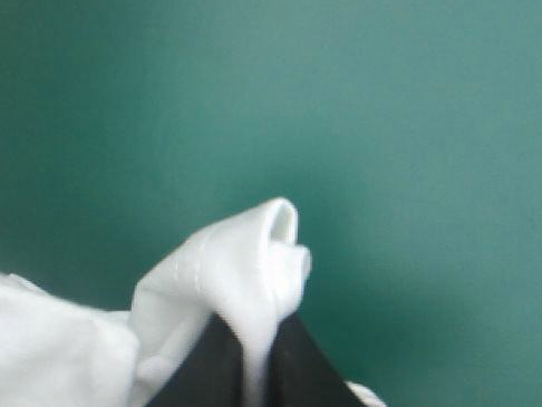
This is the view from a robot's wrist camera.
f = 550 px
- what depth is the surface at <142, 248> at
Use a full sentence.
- The distance from the camera to the surface at <142, 248> is 16.6 cm.
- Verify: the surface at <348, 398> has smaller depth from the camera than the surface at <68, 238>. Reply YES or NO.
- YES
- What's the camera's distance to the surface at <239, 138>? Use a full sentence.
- The surface at <239, 138> has a depth from the camera of 16.4 cm.
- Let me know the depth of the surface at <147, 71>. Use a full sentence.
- The depth of the surface at <147, 71> is 16.5 cm.
